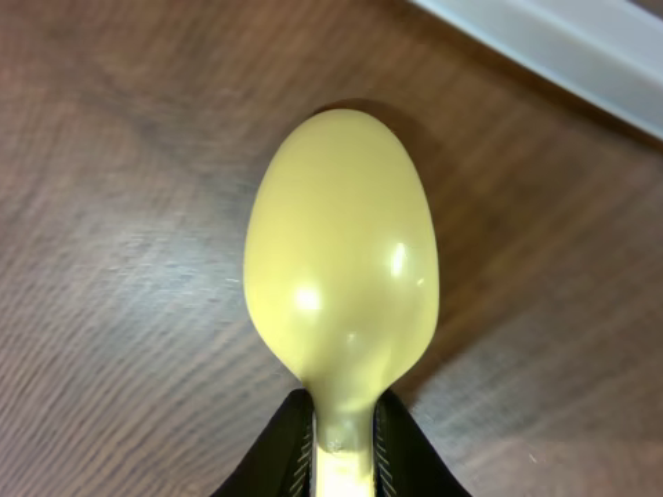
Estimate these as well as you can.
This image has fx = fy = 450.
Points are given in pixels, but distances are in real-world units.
* **the spot at <218, 359> → the spot at <554, 22> length:** 87 mm
* **the spot at <154, 465> range from camera:** 117 mm
* **Distance (the spot at <384, 396>, the spot at <613, 105>):** 63 mm
* **sensor-to-spot at <394, 159> distance:** 71 mm
* **depth to the spot at <218, 359>:** 98 mm
